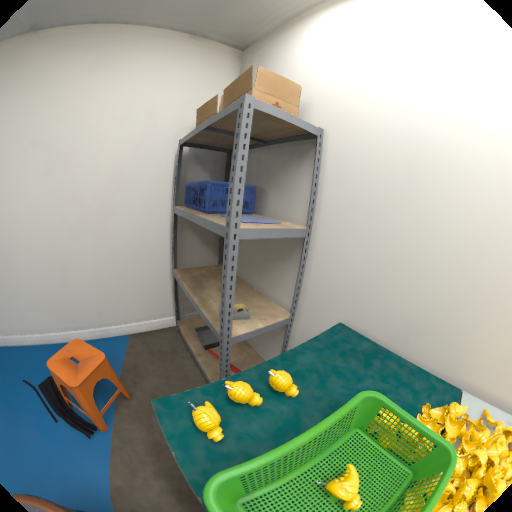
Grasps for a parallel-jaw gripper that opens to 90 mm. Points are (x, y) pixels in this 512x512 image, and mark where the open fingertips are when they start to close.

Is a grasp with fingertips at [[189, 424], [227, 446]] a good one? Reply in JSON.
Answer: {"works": false, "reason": "slips"}

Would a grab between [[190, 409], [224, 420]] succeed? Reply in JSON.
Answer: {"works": true}

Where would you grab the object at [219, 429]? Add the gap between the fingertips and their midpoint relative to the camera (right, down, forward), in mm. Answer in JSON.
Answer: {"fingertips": [[190, 426], [225, 422]], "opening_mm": 73, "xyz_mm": [-96, 337, 308]}

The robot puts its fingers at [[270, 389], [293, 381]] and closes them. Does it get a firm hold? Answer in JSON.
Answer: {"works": true}

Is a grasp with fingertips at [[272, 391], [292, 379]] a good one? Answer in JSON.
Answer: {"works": true}

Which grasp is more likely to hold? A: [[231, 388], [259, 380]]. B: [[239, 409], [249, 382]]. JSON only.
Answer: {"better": "B", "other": "finger_hits_object"}

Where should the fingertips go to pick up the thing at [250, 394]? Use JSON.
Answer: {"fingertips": [[233, 405], [253, 387]]}

